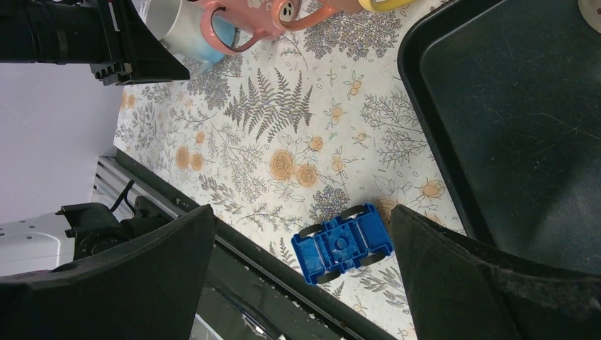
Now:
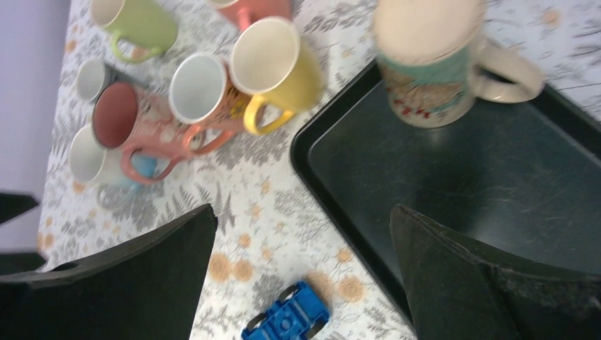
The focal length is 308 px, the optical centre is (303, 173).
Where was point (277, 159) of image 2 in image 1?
[379, 54]
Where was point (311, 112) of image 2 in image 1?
[440, 0]
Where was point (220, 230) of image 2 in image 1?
[291, 127]
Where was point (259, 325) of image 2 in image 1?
[312, 235]
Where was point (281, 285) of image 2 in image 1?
[345, 201]
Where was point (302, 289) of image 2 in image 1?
[369, 213]
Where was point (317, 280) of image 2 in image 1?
[388, 208]
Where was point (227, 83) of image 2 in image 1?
out of view
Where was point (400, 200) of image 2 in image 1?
[536, 141]
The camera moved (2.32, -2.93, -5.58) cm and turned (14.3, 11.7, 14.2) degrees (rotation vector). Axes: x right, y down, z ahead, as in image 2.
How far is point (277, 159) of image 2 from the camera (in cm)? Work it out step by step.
In image 1: (379, 54)
Lens distortion: small
With the camera's turn undone = (379, 54) rotated by (-14.3, -11.7, -14.2) degrees = (293, 131)
Shift in y = 131 − 159 = -28 px
Pixels from centre = 131 − 173 = -42 px
Depth = (focal length × move down − pixels from centre × move ahead) / shift = (308 × (-2.93) − (-42) × (-5.58)) / (-28) = (-902.44 − 234.36) / (-28) = -1136.8 / (-28) = 40.6 cm
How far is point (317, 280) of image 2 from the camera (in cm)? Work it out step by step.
In image 1: (388, 208)
Lens distortion: small
With the camera's turn undone = (388, 208) rotated by (-14.3, -11.7, -14.2) degrees = (342, 271)
Shift in x = 342 − 317 = 25 px
Pixels from centre = 342 − 303 = 39 px
Depth = (focal length × move right − pixels from centre × move ahead) / shift = (308 × 2.32 − 39 × (-5.58)) / 25 = (714.56 − (-217.62)) / 25 = 932.18 / 25 = 37.3 cm
